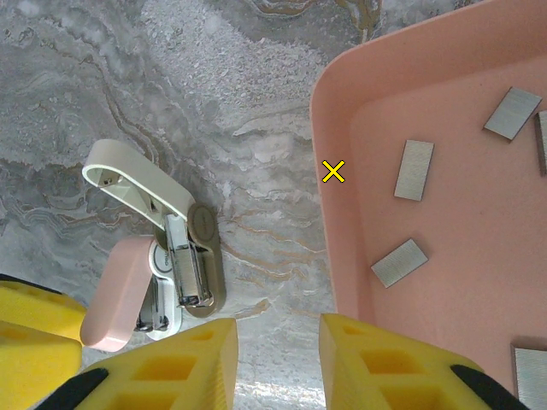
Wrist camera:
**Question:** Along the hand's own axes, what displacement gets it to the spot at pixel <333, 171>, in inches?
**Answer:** Right: 0.9 inches, then up: 1.0 inches, then forward: 2.4 inches

